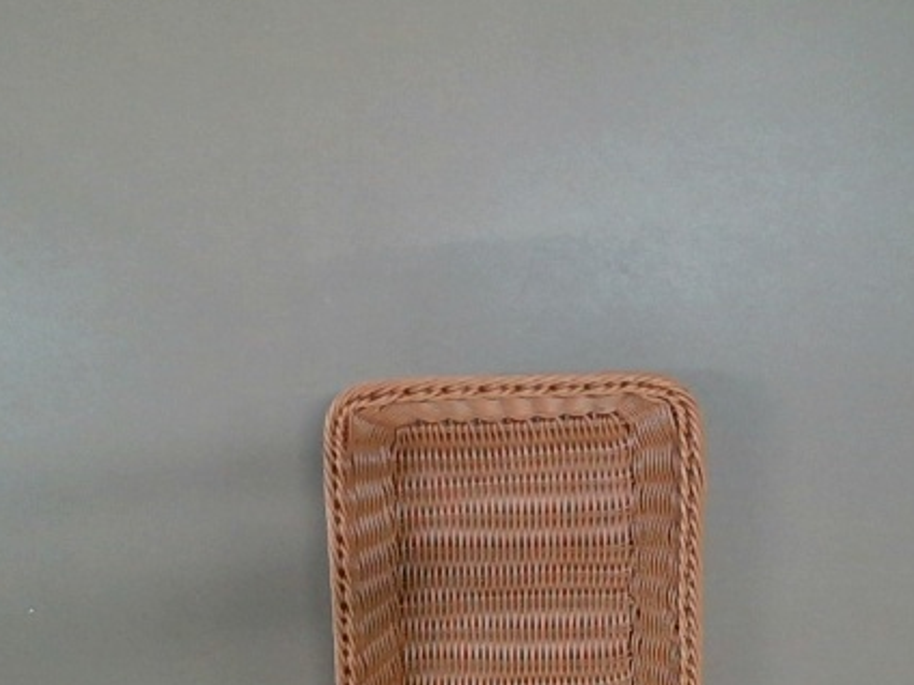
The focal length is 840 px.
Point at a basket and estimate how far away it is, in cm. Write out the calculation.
Pixel: (518, 518)
Edge pixels: (334, 627), (700, 617)
Size in the image = √((700 − 334)² + (627 − 617)²) = 366 px
Actual size ≈ 24.5 cm
Distance = focal length × actual size ÷ size in the image = 840 × 24.5 ÷ 366 = 56.2 cm
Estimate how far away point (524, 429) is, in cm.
59.4
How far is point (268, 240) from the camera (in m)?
0.583
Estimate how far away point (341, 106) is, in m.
0.570
